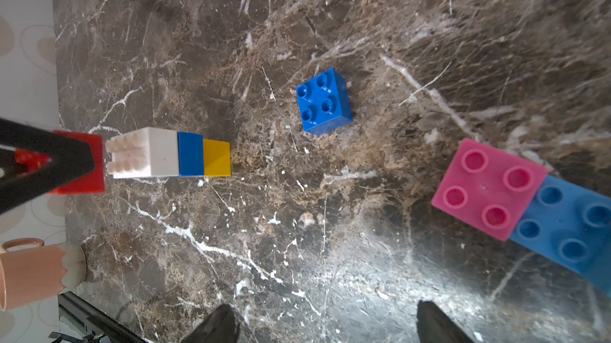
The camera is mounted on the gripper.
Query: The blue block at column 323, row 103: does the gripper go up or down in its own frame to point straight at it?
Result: up
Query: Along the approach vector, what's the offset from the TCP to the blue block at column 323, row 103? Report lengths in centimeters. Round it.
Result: 10 cm
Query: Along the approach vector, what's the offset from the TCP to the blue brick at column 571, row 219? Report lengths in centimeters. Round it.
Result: 2 cm
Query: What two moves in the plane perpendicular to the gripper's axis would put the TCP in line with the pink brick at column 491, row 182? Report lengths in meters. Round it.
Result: 0.07 m right / 0.05 m up
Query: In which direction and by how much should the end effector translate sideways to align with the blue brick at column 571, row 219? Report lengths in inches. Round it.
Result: 4 in right
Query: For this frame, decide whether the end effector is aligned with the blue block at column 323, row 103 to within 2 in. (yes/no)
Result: no
